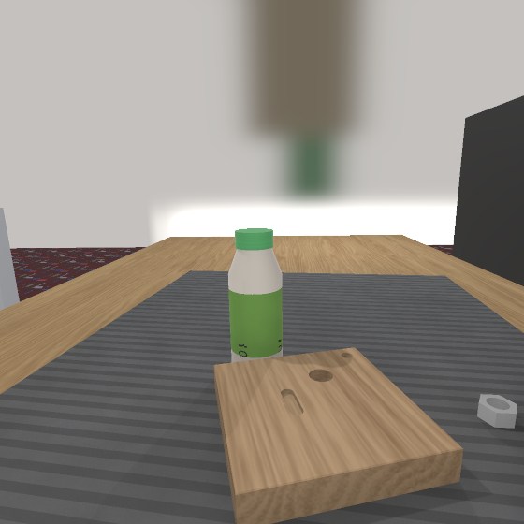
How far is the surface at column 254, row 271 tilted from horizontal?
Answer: 69°
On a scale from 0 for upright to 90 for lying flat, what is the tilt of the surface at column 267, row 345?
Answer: 0°
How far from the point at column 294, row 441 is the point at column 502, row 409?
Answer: 14.4 cm
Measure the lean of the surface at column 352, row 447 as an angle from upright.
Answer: 90°
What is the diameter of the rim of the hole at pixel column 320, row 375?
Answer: 1.6 cm
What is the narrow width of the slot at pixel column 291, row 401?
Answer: 0.8 cm
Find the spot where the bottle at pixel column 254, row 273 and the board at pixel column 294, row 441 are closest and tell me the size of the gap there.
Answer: 1.0 cm
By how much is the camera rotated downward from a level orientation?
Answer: 12°
